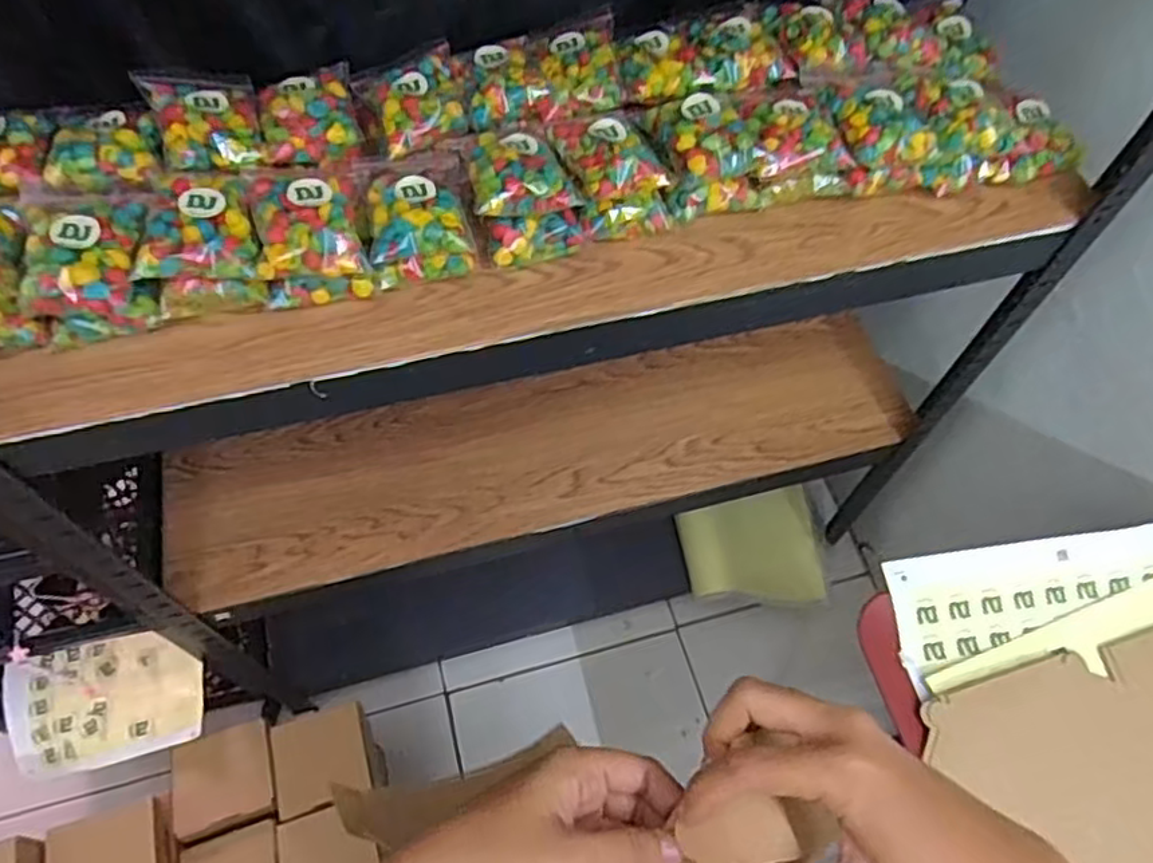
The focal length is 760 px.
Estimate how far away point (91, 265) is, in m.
0.51
